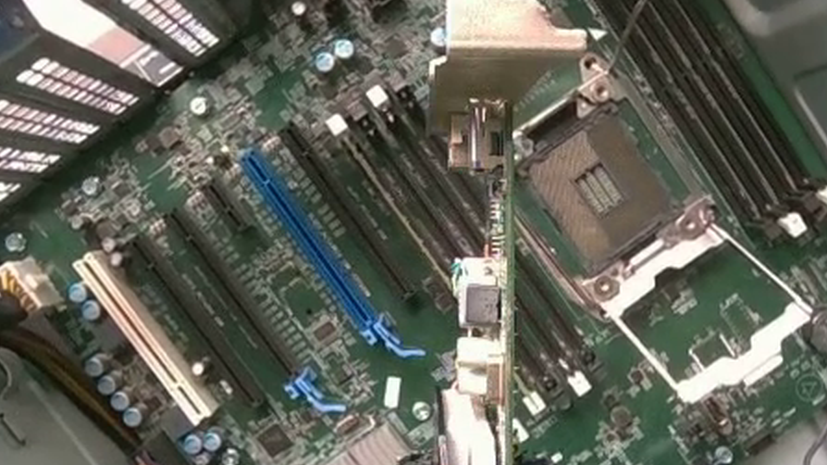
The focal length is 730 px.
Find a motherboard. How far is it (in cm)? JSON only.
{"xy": [271, 236], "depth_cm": 31.9}
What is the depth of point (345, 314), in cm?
32.3
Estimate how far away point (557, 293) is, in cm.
32.4
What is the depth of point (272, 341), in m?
0.319
